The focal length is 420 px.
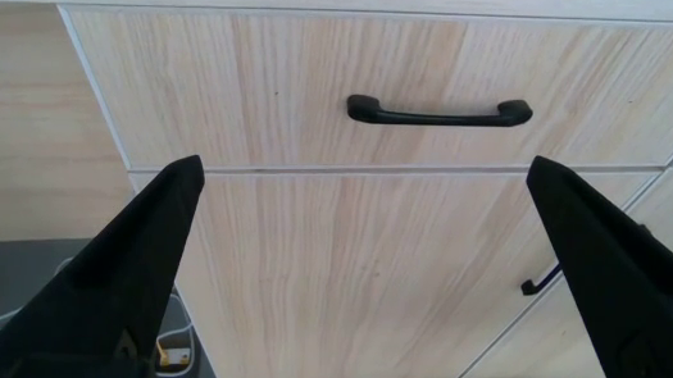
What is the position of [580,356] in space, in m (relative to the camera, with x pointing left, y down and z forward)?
(-0.443, 0.305, 0.755)

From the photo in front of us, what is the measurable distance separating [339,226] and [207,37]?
8.42 inches

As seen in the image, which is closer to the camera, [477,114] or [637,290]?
[637,290]

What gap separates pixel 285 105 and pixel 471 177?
0.574 ft

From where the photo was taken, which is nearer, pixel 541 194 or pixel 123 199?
pixel 541 194

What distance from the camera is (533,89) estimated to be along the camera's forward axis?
300mm

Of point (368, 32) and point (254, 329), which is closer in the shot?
point (368, 32)

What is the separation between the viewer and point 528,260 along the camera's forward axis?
0.468 metres

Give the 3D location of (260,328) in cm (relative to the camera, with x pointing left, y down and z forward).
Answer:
(10.2, 18.7, 56.0)

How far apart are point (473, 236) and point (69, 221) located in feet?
3.407

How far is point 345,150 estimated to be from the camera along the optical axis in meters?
0.337

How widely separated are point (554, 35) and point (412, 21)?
0.095 meters

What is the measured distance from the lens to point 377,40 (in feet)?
0.842

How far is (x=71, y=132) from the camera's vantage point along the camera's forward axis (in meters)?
0.842

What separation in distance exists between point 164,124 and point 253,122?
6.3 centimetres

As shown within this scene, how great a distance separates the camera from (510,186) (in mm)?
372

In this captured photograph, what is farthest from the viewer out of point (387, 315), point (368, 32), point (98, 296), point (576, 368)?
point (576, 368)

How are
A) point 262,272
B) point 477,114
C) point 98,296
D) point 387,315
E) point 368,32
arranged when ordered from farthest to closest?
point 387,315
point 262,272
point 477,114
point 368,32
point 98,296

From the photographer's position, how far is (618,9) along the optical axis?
9.94 inches

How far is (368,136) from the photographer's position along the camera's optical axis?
0.325 metres

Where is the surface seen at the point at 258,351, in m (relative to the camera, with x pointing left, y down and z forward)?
(0.116, 0.241, 0.619)

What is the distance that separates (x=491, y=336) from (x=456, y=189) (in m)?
0.379

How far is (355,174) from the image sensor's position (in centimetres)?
35.5
